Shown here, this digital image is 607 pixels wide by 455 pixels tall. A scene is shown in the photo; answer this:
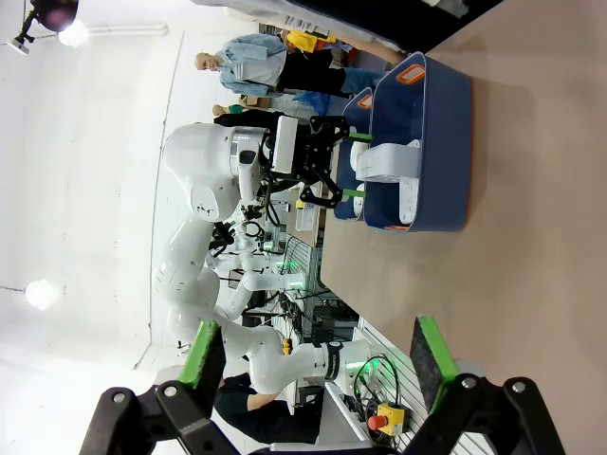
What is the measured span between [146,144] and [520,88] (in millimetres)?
5272

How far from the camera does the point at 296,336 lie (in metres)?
2.473

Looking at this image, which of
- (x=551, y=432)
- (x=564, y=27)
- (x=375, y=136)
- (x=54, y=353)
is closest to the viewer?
(x=551, y=432)

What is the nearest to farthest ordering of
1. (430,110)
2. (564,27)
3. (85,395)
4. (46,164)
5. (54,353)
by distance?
(564,27)
(430,110)
(85,395)
(54,353)
(46,164)

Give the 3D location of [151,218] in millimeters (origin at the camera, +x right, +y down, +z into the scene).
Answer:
(-2318, -234, 4863)

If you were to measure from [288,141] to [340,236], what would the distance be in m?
0.654

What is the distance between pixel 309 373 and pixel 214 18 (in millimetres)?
5433

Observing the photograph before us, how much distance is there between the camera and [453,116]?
0.439 metres

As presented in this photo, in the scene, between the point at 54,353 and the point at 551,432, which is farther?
the point at 54,353

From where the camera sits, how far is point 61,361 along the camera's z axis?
3657 millimetres

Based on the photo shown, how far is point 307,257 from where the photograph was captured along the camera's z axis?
2.390 meters

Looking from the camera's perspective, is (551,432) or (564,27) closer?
(551,432)

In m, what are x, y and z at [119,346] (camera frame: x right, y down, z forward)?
(-2.880, 1.753, 4.616)

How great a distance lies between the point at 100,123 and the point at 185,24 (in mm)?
2102

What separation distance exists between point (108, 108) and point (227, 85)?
10.008 feet

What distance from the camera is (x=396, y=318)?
2.152 feet

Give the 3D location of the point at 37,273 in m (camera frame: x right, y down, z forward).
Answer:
(-4.250, 0.631, 4.280)

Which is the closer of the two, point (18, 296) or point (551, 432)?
point (551, 432)

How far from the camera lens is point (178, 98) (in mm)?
4795

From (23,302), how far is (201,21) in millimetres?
5432

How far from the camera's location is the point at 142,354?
4.670m

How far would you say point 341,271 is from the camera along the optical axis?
1020mm

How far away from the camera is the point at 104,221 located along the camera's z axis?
464.6 centimetres
